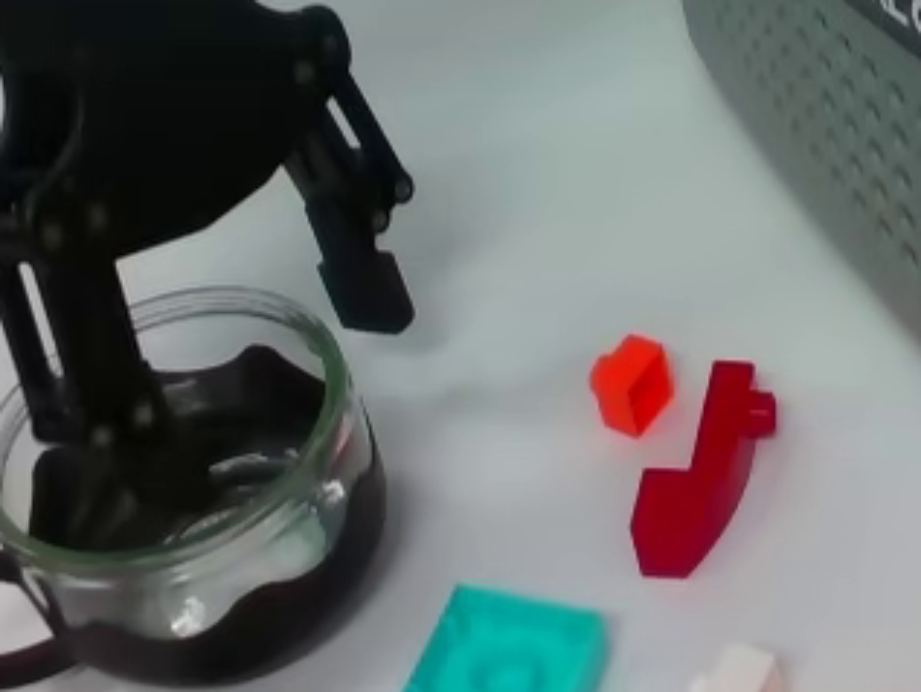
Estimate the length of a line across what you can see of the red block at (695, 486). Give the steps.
Actual size ≈ 4.6 cm
Endpoints: (641, 569), (757, 391)
Size in pixels = √((757 - 641)² + (569 - 391)²) = 212 px
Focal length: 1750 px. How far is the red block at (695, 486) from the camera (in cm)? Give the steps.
Distance = focal length × actual size / size in pixels = 1750 × 4.6 / 212 = 38.0 cm
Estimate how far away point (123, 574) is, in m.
0.330
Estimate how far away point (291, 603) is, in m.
0.345
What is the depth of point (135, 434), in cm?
34.6
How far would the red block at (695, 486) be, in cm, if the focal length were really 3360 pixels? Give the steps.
Distance = focal length × actual size / size in pixels = 3360 × 4.6 / 212 = 72.9 cm
